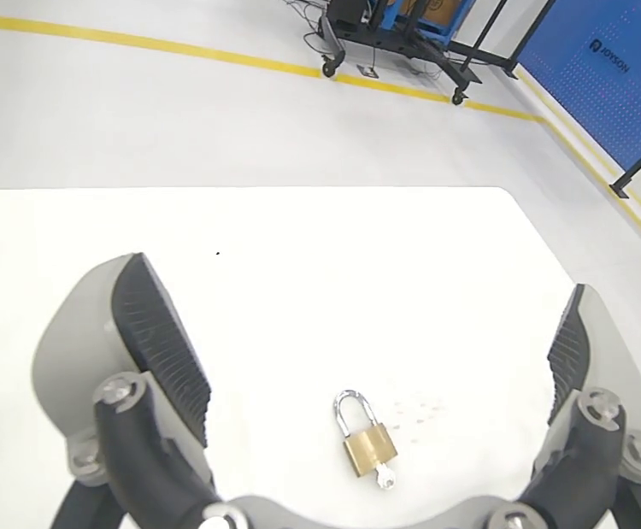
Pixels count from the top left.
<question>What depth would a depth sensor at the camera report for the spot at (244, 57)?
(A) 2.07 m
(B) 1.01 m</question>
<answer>(A)</answer>
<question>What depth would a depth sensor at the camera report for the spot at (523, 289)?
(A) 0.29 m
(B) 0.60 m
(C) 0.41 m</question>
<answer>(B)</answer>
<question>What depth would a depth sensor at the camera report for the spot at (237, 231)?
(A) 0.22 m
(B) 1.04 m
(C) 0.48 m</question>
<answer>(C)</answer>
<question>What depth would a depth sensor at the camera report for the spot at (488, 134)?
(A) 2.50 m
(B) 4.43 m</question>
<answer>(A)</answer>
